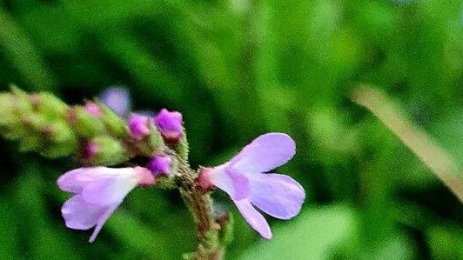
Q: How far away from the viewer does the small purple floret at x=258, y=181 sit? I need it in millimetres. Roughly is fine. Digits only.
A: 58
